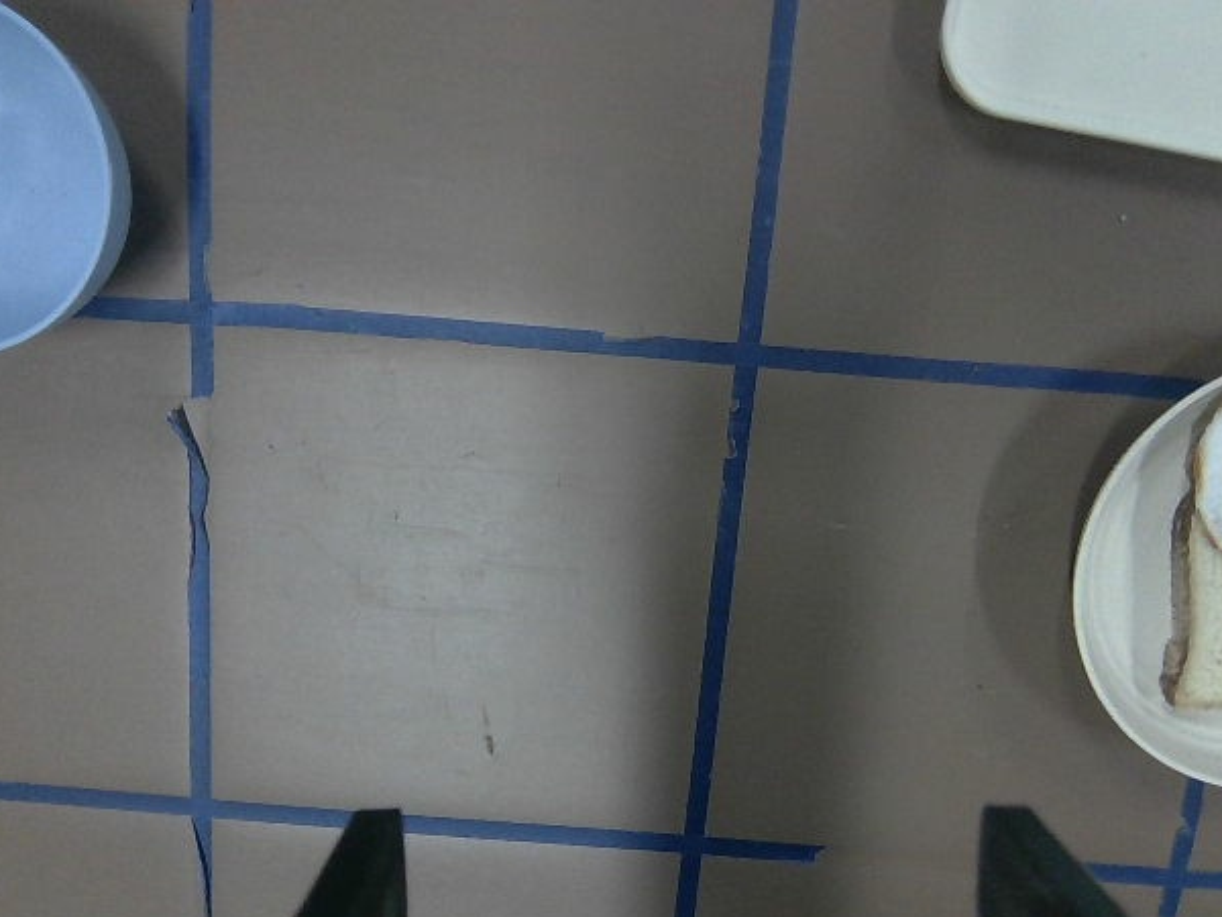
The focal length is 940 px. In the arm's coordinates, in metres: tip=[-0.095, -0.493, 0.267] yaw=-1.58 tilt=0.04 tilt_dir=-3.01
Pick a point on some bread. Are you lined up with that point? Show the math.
Bread: pixel (1208, 671)
Spot straight below the gripper: (638, 529)
Gap right in the image ≈ 0.257 m
Gap up in the image ≈ -0.069 m
Image right, in the arm's axes = (cos(yaw), sin(yaw)) = (cos(-1.58), sin(-1.58)) = (-0.009, -1.000)
Image up, in the arm's axes = (-sin(yaw), cos(yaw)) = (1.000, -0.009)
Move = gap right × image right + gap up × image up = 0.257 × (-0.009, -1.000) + (-0.069) × (1.000, -0.009) = (-0.071, -0.256) m
Target = tip + move = (-0.095, -0.493) + (-0.071, -0.256) = (-0.166, -0.749) m
Length of the move = √((-0.071)² + (-0.256)²) = 0.266 m
Lined up (within 0.02 m)? 0.266 ≥ 0.02, so no
